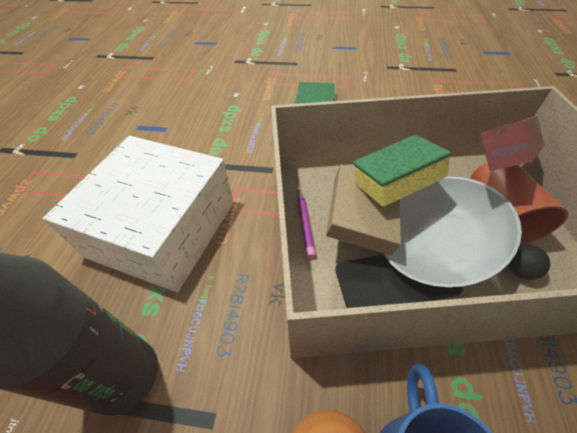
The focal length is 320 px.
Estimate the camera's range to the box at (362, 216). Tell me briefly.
The distance between the lens and the box at (362, 216) is 14.9 inches.
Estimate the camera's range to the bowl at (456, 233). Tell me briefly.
The distance between the lens and the bowl at (456, 233) is 16.0 inches.
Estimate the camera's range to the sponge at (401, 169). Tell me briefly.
The distance between the lens and the sponge at (401, 169) is 14.1 inches.
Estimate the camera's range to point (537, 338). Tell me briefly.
The distance between the lens and point (537, 338) is 14.1 inches.
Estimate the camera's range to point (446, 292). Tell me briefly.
The distance between the lens and point (446, 292) is 15.0 inches.
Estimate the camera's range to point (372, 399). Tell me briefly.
The distance between the lens and point (372, 399) is 12.8 inches.
